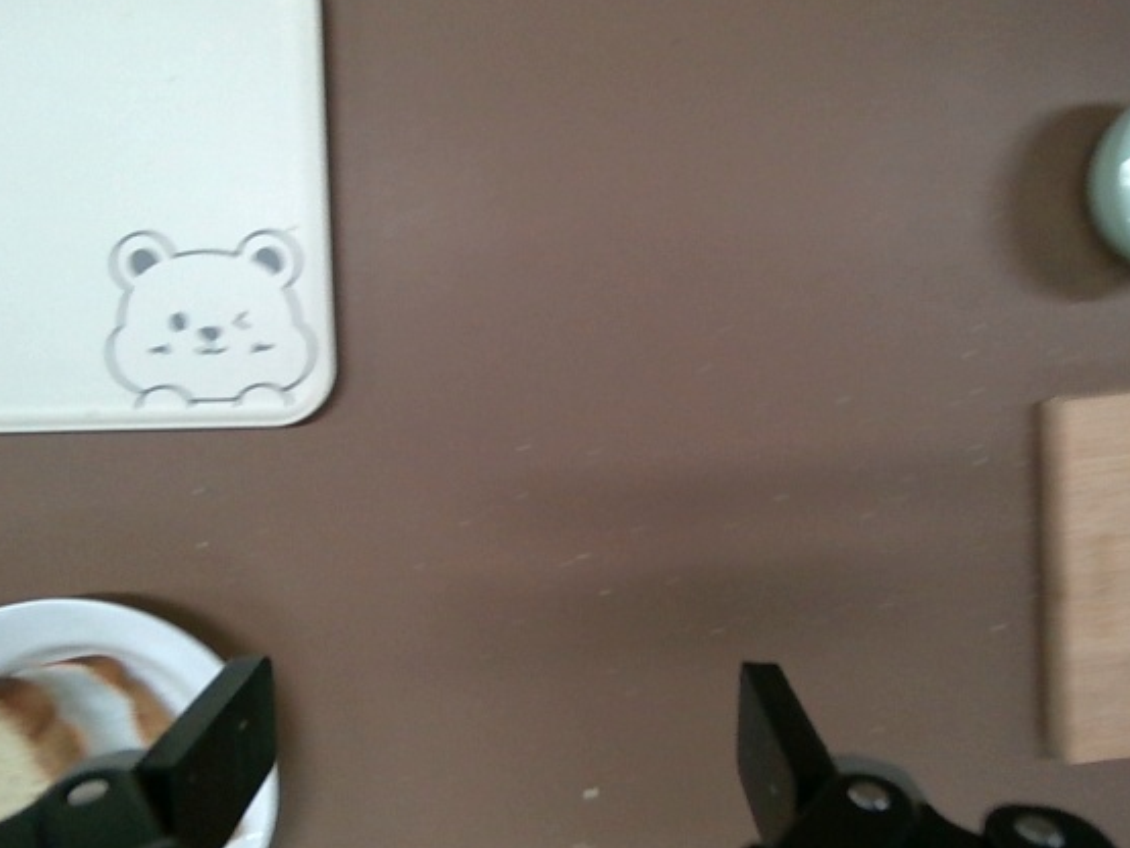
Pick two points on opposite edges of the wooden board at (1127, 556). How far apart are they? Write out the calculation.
Physical span ~ 23.5 cm
Edges: (1127, 394), (1127, 755)
Span in the image = 755 - 394 = 361 px
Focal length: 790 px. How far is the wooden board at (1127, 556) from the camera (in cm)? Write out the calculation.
Distance from the camera = focal length * physical span / span in the image = 790 * 23.5 / 361 = 51.4 cm
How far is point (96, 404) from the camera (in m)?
0.453
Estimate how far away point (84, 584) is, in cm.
46.5
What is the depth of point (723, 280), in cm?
47.5
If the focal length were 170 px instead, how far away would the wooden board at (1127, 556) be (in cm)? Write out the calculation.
Distance from the camera = focal length * physical span / span in the image = 170 * 23.5 / 361 = 11.1 cm
